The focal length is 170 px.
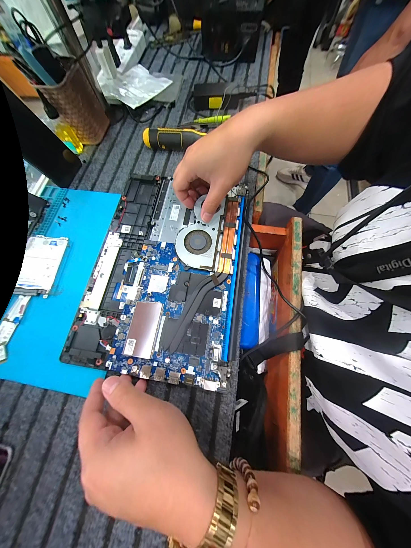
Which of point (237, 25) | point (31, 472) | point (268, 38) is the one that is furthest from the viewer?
point (268, 38)

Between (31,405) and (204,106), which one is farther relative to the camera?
(204,106)

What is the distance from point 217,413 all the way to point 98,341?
0.648 ft

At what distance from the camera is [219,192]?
10.24 inches

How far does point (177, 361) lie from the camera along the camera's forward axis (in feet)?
0.797

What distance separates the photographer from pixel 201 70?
0.482 m

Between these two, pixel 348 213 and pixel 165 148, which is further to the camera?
pixel 165 148

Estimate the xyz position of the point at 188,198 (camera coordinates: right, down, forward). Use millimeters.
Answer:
(-29, -134, 308)

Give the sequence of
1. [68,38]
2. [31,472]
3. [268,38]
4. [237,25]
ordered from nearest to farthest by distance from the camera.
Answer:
[31,472], [68,38], [237,25], [268,38]

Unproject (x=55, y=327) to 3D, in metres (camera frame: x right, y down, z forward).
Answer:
(-0.245, 0.087, 0.285)

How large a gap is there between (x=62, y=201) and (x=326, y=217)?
1453mm

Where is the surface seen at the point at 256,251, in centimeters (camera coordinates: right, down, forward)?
(11.6, -5.2, 39.7)

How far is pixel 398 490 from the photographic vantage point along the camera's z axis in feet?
0.478

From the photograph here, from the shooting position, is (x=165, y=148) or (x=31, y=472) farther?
(x=165, y=148)

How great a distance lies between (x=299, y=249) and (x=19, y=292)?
1.589 ft

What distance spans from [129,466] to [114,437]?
0.101 ft

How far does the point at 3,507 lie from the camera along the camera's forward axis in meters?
0.216

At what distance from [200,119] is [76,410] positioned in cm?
60.6

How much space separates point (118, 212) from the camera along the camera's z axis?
33.0 cm

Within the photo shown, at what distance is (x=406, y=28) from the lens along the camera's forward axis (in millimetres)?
410

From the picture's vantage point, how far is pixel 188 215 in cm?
32.5

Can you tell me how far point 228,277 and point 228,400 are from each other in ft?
0.570

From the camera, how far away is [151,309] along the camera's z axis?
0.266 m
